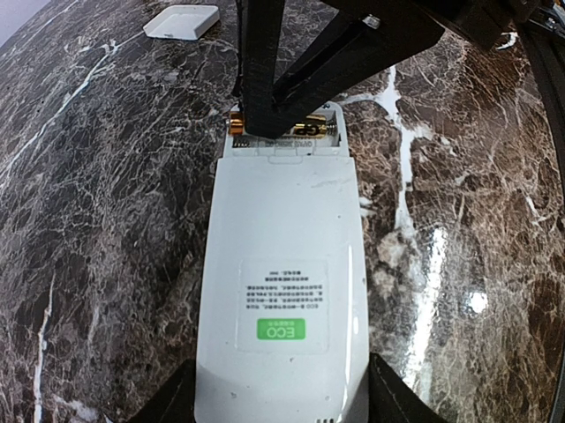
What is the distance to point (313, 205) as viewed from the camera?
106mm

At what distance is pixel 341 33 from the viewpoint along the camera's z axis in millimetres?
101

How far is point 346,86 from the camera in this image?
99 millimetres

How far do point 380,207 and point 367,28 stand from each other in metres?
0.071

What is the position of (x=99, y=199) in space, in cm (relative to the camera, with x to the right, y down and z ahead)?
(-9.1, -0.7, 13.9)

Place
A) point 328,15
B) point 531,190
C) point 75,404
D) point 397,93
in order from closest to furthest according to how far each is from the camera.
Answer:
1. point 75,404
2. point 531,190
3. point 397,93
4. point 328,15

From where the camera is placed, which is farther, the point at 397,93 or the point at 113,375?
the point at 397,93

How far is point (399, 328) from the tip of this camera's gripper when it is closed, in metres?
0.046

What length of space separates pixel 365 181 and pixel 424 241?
3.6 centimetres

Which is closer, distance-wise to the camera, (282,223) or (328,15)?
(282,223)

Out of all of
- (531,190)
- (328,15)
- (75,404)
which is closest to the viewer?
(75,404)

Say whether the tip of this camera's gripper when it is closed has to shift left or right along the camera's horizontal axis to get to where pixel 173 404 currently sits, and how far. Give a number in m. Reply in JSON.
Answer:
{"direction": "left", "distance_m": 0.031}

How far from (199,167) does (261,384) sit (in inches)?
3.90

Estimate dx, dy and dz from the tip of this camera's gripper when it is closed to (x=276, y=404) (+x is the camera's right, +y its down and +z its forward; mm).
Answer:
(-2, 3, -15)

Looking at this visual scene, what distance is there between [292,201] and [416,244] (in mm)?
54

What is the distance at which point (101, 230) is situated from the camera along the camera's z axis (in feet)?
0.430

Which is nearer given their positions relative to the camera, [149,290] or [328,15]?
[149,290]

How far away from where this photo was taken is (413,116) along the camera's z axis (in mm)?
141

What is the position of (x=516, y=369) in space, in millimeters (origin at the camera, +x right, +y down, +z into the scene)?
(98, 64, 85)

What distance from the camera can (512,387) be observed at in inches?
3.22

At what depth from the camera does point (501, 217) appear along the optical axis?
113 mm

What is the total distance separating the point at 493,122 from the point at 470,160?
1.55 inches

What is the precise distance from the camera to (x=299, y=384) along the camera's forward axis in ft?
0.262

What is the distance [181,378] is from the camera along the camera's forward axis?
0.258 feet

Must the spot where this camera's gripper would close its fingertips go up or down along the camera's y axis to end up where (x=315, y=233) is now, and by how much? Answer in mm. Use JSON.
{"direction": "up", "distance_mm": 47}

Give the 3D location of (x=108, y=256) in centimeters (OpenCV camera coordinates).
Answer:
(-7.7, 2.0, 12.5)

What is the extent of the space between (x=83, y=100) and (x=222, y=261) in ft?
0.579
